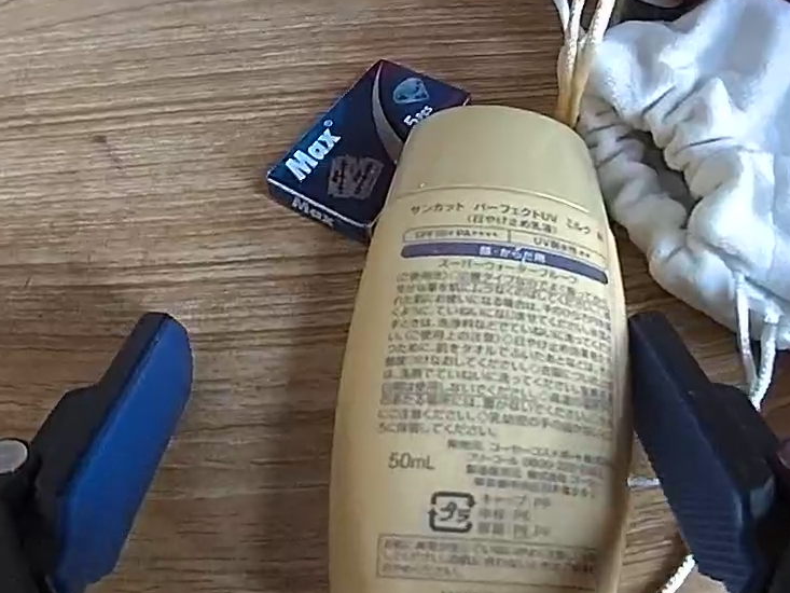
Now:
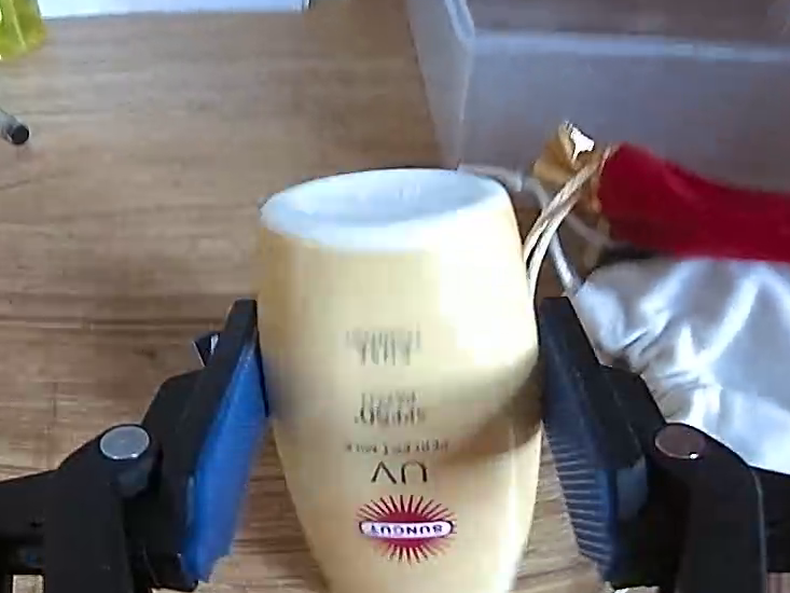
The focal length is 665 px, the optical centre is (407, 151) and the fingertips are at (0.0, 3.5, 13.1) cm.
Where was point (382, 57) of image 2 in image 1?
out of view
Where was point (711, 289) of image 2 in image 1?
[748, 40]
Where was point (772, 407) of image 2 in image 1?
out of view
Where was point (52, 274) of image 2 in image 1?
[14, 78]
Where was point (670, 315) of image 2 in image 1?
[700, 71]
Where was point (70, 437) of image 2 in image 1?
out of view
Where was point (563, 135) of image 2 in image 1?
out of view
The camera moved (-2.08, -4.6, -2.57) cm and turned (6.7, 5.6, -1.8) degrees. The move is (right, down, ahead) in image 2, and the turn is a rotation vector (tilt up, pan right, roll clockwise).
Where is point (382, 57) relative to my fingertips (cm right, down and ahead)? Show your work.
Match in image 1: out of view, so can't triangulate
Depth by eye ~ 29.8 cm
Right of the camera = (x - centre x) * depth / focal length = (382 - 407) * 29.8 / 665 = -1.1 cm
Down from the camera = (y - centre y) * depth / focal length = (57 - 151) * 29.8 / 665 = -4.2 cm
From the fingertips = (right, down, depth) - fingertips = (-1.1, -4.2, 29.8) - (0.0, 3.5, 13.1) = (-1.1, -7.7, 16.7) cm
Between the fingers? no
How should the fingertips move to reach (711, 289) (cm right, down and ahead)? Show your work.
Match in image 1: (748, 40)
Lens distortion: too large to triangulate
Depth by eye ~ 16.2 cm
Right of the camera ~ 8.2 cm
Down from the camera ~ 3.7 cm
From the fingertips = (right, down, depth) - fingertips = (8.2, 3.7, 16.2) - (0.0, 3.5, 13.1) = (8.2, 0.2, 3.1) cm
Between the fingers? no
